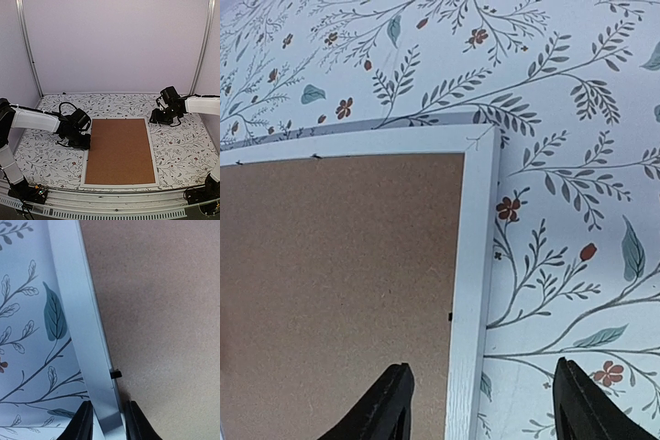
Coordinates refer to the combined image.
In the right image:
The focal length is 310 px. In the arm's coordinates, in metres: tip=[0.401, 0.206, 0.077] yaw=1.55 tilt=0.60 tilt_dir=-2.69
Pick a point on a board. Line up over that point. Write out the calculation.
Board: at (329, 275)
Where the gripper would land: (519, 326)
Error right in the picture ≈ -0.122 m
Error up in the picture ≈ 0.025 m
Picture right, in the arm's axes = (cos(yaw), sin(yaw)) = (cos(1.55), sin(1.55)) = (0.021, 1.000)
Picture up, in the arm's axes = (-sin(yaw), cos(yaw)) = (-1.000, 0.021)
Move = error right × picture right + error up × picture up = -0.122 × (0.021, 1.000) + 0.025 × (-1.000, 0.021) = (-0.028, -0.121) m
Target = tip + move = (0.401, 0.206) + (-0.028, -0.121) = (0.373, 0.085) m
Length of the move = √((-0.028)² + (-0.121)²) = 0.124 m
Lined up before the move (within 0.02 m)? 0.124 ≥ 0.02, so no
